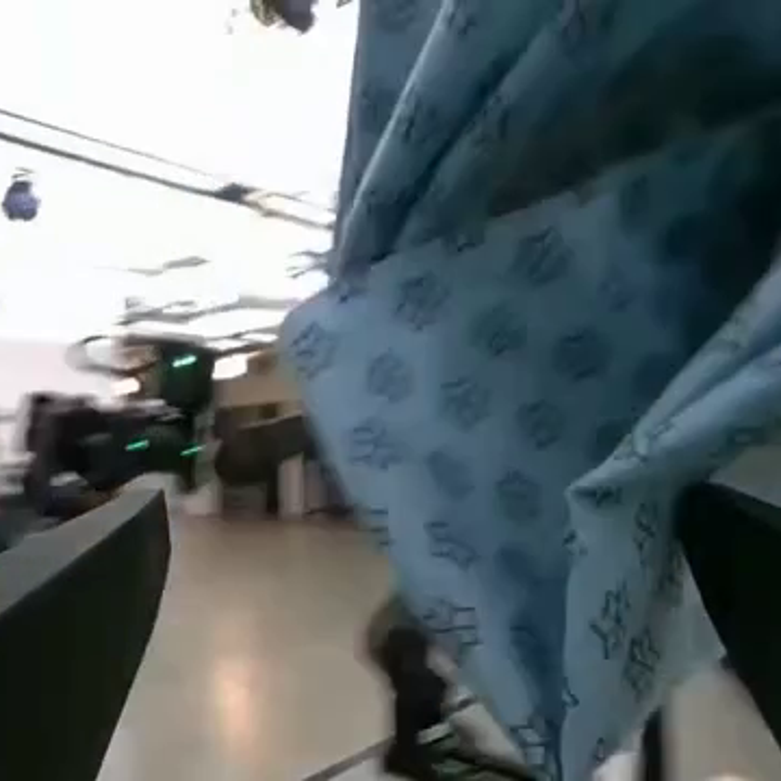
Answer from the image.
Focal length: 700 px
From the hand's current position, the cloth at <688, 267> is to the right.
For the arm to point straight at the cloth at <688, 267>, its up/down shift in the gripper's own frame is 3.5 centimeters up.
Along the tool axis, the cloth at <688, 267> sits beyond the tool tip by 2.0 centimeters.
